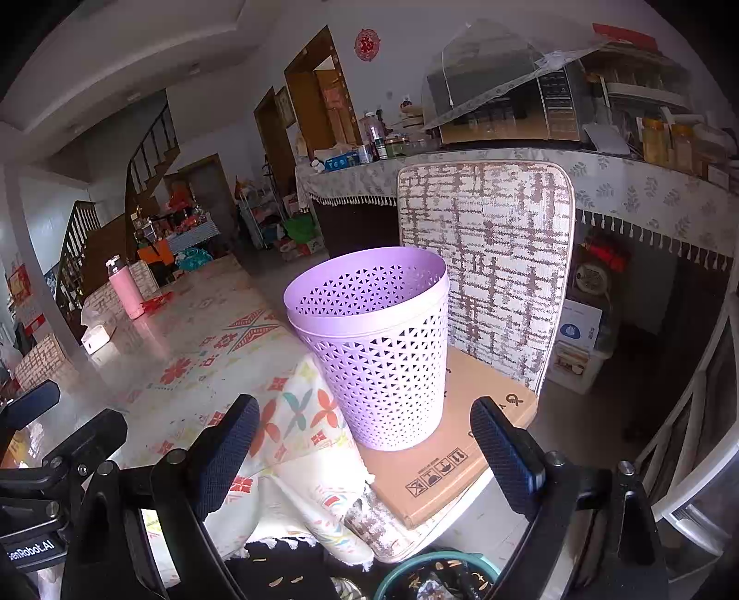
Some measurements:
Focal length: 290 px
Depth ordering question: the spot at column 312, row 344 in front of the spot at column 453, row 201 relative to the camera? (Y/N) Y
When you look at this picture and think about how far things are from the camera, which would you say is nearer, the spot at column 351, row 399 or the spot at column 302, row 112? The spot at column 351, row 399 is closer to the camera.
Locate a purple perforated waste basket and estimate the distance from the camera (mm). column 384, row 342, 281 mm
